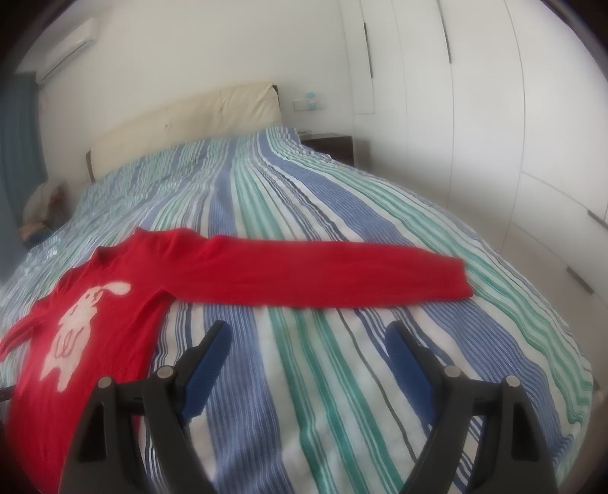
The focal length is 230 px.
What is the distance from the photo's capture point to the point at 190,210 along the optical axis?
0.458 m

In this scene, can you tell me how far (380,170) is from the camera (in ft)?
5.095

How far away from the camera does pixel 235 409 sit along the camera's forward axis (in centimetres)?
13.7

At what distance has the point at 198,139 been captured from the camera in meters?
1.325

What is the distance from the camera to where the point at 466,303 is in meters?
0.180

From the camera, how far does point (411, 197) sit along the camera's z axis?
14.01 inches

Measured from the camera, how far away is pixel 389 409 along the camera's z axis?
0.401ft

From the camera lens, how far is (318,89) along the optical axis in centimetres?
149.1

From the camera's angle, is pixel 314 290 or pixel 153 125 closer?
pixel 314 290

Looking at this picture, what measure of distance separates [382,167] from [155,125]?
167.6 centimetres

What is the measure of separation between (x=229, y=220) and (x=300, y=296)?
0.751ft

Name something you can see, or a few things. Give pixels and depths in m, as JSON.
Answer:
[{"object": "red sweater", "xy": [125, 300], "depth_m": 0.238}]

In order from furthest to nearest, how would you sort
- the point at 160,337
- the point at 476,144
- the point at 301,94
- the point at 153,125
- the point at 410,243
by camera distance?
the point at 301,94, the point at 153,125, the point at 476,144, the point at 410,243, the point at 160,337

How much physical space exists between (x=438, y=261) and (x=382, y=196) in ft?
0.590

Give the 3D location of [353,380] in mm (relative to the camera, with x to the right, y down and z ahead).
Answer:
(33, 85, 147)

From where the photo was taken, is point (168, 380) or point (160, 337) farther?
point (160, 337)

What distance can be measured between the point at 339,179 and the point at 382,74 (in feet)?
4.201

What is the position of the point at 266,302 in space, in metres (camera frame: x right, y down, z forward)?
(-0.038, 0.041, 0.220)
